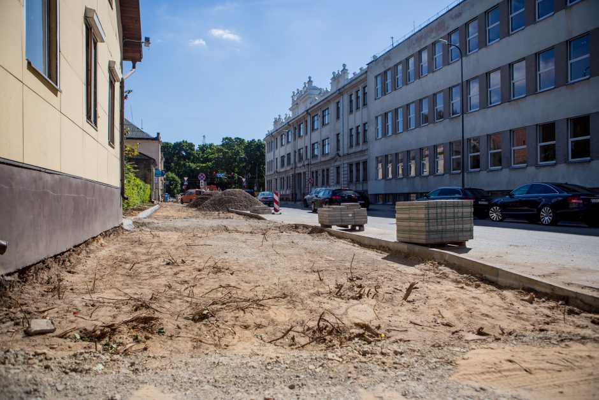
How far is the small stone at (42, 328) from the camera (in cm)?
320.9
